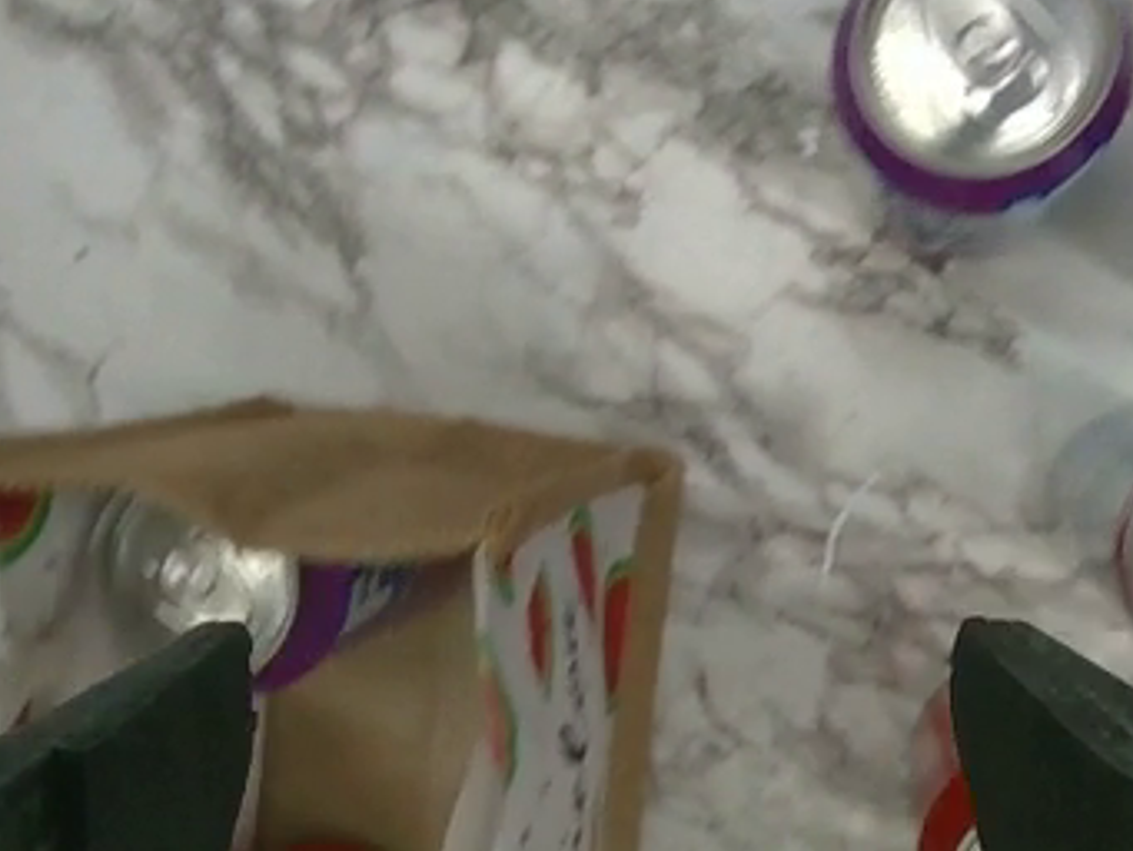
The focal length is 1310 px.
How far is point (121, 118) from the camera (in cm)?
42.5
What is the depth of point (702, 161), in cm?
39.4
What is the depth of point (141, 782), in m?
0.113
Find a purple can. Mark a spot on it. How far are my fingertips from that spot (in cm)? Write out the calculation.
Where the fingertips would meet: pixel (604, 639), depth: about 14.9 cm
Purple can: pixel (985, 31), depth: about 26.8 cm
Ahead = object depth - fingertip depth = 26.8 - 14.9 = 11.9 cm
Right of the fingertips: about 7.3 cm
Down from the fingertips: about -11.0 cm
Total distance = sqrt(ahead^2 + right^2 + down^2) = sqrt(11.9^2 + 7.3^2 + (-11.0)^2) = 17.8 cm
